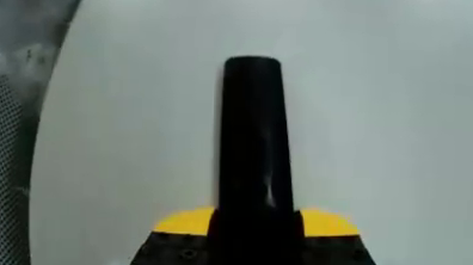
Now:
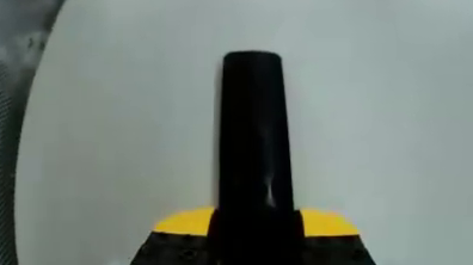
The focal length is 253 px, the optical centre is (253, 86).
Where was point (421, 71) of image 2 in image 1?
[419, 72]
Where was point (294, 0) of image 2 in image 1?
[299, 9]
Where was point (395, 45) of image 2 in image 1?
[395, 50]
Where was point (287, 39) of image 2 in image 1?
[294, 46]
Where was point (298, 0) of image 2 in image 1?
[302, 9]
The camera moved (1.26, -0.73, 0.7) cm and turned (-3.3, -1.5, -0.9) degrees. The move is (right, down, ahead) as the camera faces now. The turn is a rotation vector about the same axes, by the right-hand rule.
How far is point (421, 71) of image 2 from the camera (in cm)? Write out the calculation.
Same point in image 1: (419, 72)
Lens distortion: too large to triangulate
Depth by eye ~ 17.1 cm
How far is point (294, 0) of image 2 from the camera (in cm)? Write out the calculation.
Same point in image 1: (299, 9)
Lens distortion: too large to triangulate
Depth by eye ~ 20.1 cm
